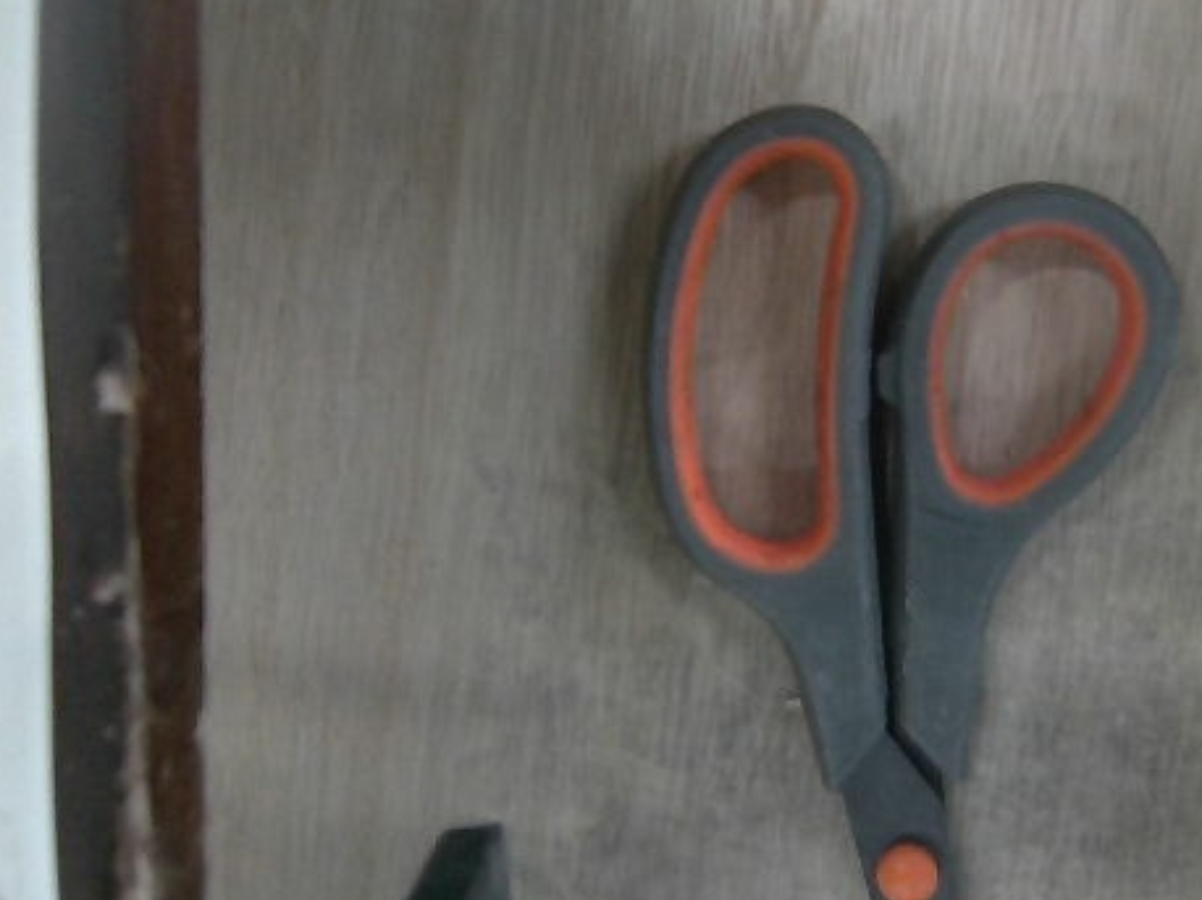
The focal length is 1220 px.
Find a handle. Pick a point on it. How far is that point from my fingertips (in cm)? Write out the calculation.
Where the fingertips would meet: at (854, 854), depth ≈ 16.0 cm
Handle: at (814, 583), depth ≈ 18.5 cm
Ahead = object depth - fingertip depth = 18.5 - 16.0 = 2.5 cm
Right of the fingertips ≈ -0.4 cm
Down from the fingertips ≈ -3.2 cm
Straight-line distance = √(ahead² + right² + down²) = √(2.5² + (-0.4)² + (-3.2)²) = 4.1 cm
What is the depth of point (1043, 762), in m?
0.199
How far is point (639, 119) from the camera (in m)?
0.184
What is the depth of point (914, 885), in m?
0.195
